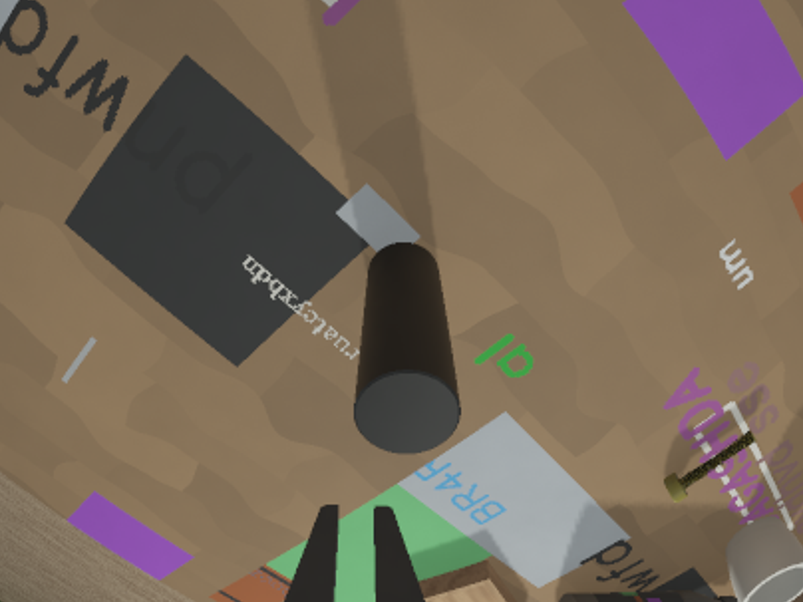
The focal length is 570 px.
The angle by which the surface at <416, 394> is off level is 0 deg.
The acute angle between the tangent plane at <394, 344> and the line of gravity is 0 deg.
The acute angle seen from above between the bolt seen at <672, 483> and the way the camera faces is 49 deg.
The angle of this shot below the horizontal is 63 deg.
